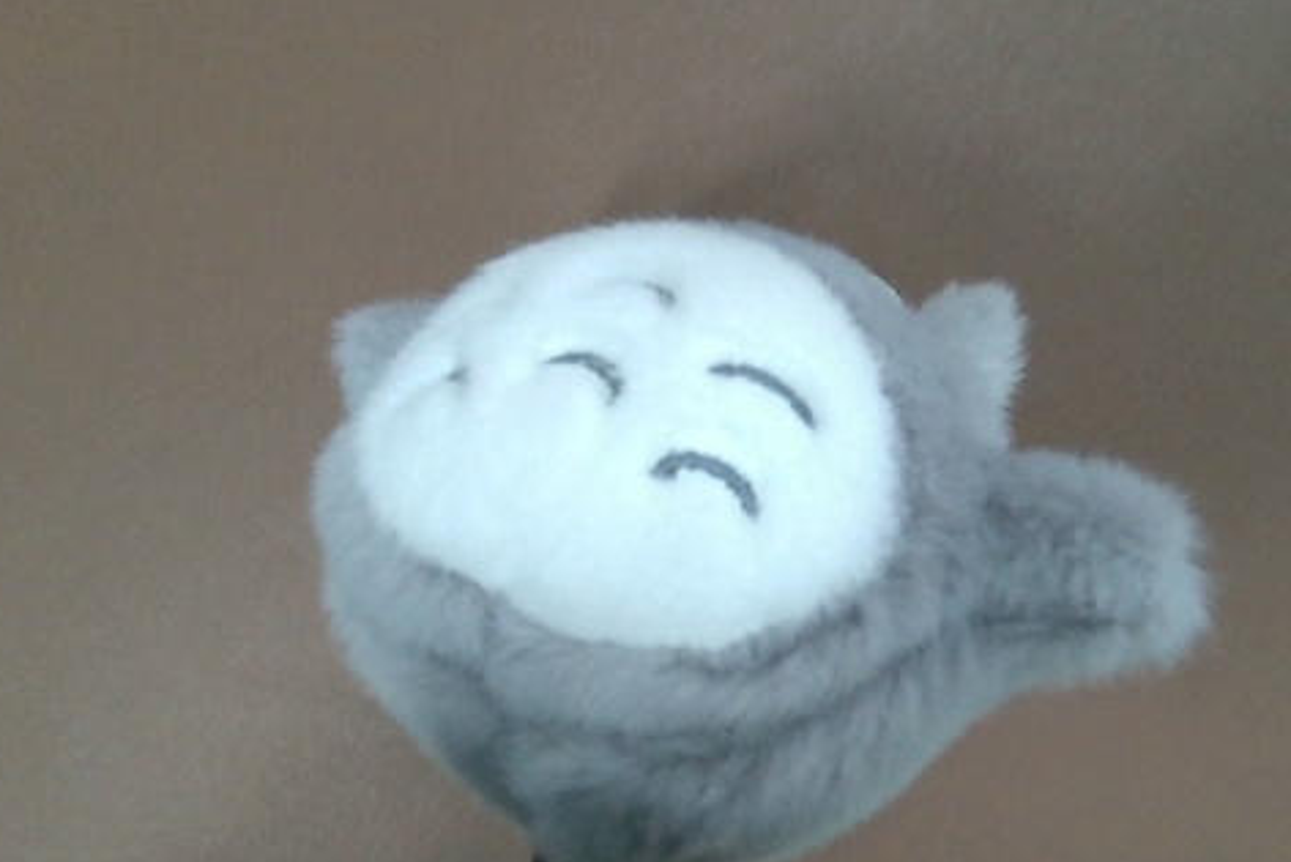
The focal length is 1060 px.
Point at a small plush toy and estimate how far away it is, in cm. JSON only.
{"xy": [690, 534], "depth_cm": 11.0}
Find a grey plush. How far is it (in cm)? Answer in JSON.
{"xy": [646, 767], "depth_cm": 11.3}
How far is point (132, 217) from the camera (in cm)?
22.6
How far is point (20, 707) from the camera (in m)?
0.248
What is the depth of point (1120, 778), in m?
0.217
